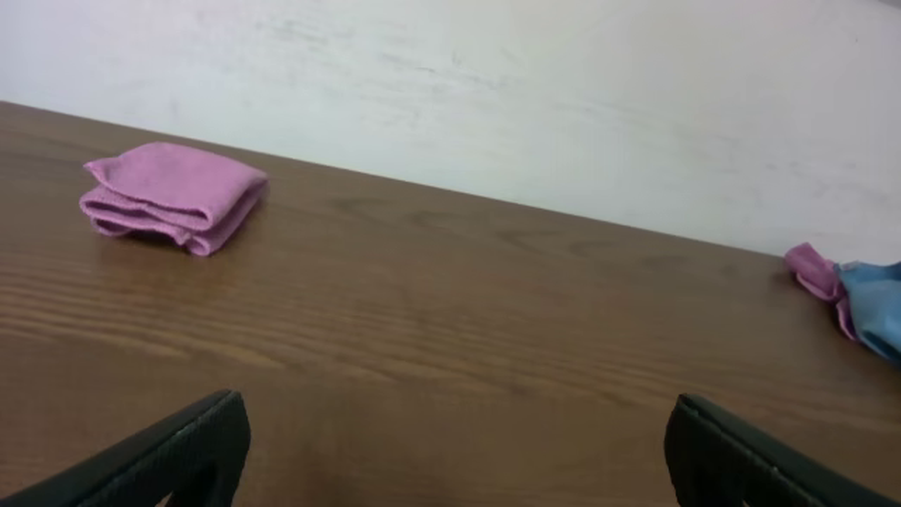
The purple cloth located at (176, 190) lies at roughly 0.37 m from the camera.
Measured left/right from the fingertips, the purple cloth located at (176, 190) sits 0.23 m left.
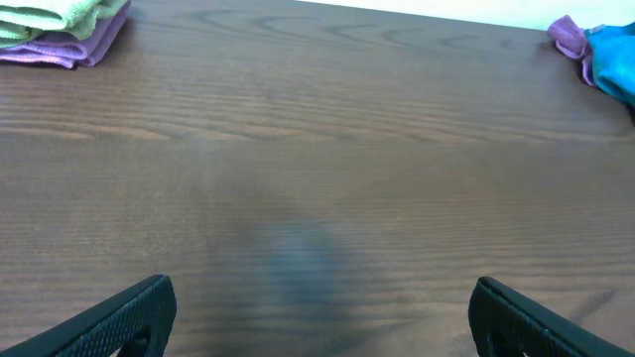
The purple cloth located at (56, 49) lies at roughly 0.31 m from the camera.
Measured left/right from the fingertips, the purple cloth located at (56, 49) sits 0.26 m left.
